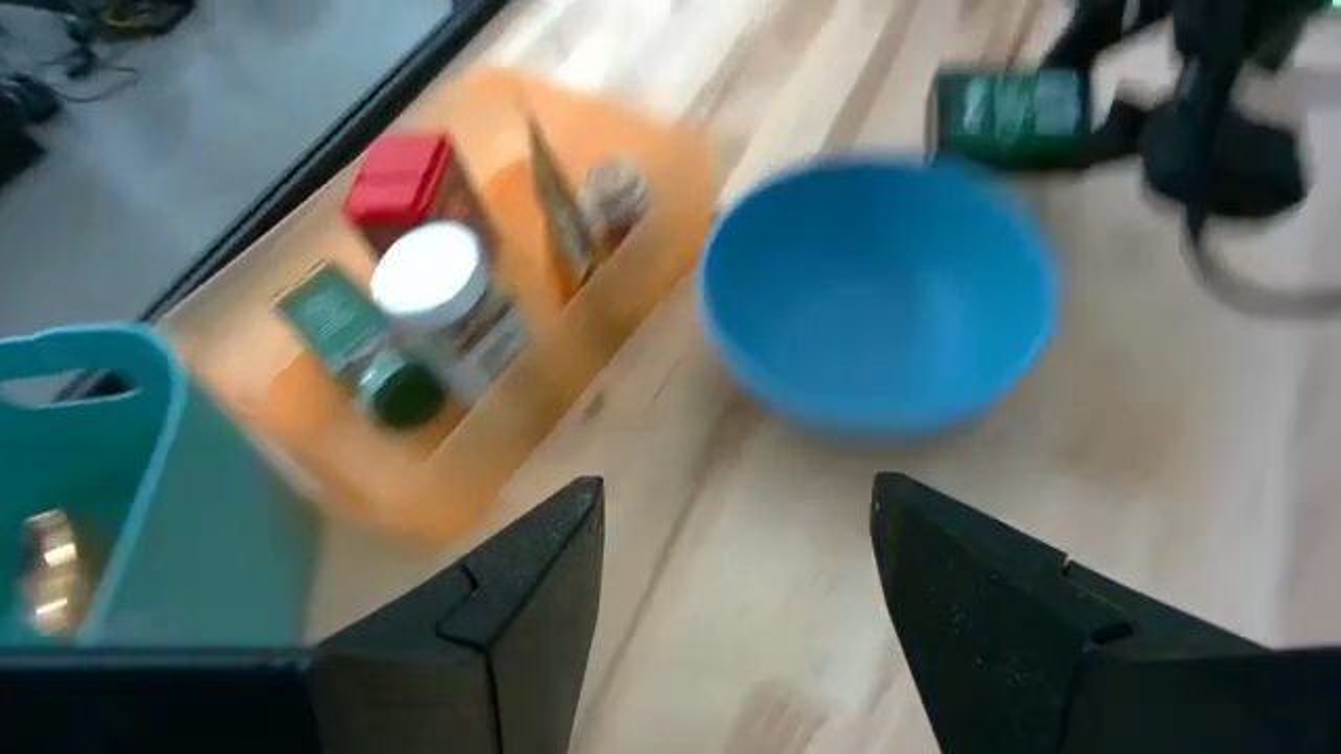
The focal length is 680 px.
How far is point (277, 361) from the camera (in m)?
0.405
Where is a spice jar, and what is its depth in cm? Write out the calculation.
Position in the image: (457, 323)
Edges: (405, 237), (496, 378)
Size in the image = √((496 − 405)² + (378 − 237)²) = 168 px
True size ≈ 7.1 cm
Distance = focal length × true size ÷ size in the image = 680 × 7.1 ÷ 168 = 28.7 cm
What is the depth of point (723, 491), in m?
0.323
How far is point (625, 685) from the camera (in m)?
0.284
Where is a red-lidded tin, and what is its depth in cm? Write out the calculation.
Position in the image: (411, 189)
Edges: (346, 196), (476, 194)
Size in the image = √((476 − 346)² + (196 − 194)²) = 130 px
True size ≈ 6.8 cm
Distance = focal length × true size ÷ size in the image = 680 × 6.8 ÷ 130 = 35.6 cm
